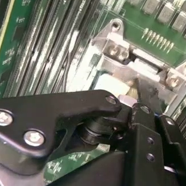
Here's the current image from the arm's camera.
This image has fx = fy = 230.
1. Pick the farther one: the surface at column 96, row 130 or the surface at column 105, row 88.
The surface at column 105, row 88.
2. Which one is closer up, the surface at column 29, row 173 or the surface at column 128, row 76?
The surface at column 29, row 173.
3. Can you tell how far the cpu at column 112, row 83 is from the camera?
154 millimetres.
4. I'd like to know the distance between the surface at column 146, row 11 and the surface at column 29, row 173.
111 millimetres.
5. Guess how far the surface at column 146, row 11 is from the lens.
136 millimetres.
